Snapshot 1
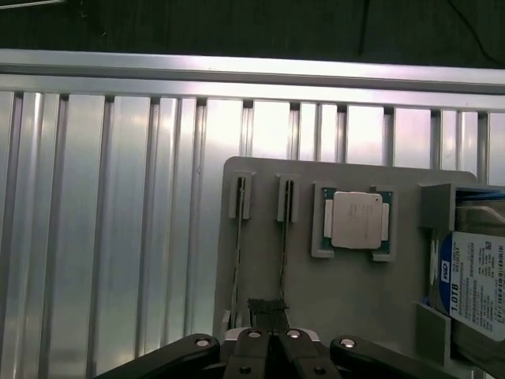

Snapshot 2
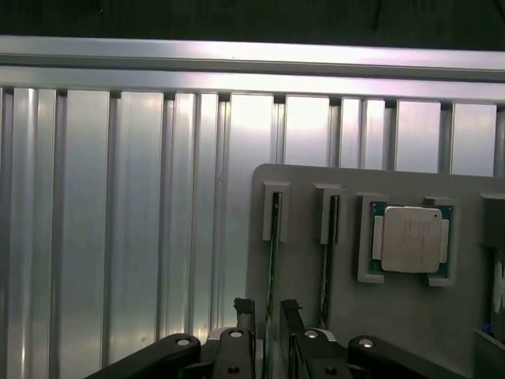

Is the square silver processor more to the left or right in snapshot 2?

right

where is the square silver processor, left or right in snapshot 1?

right

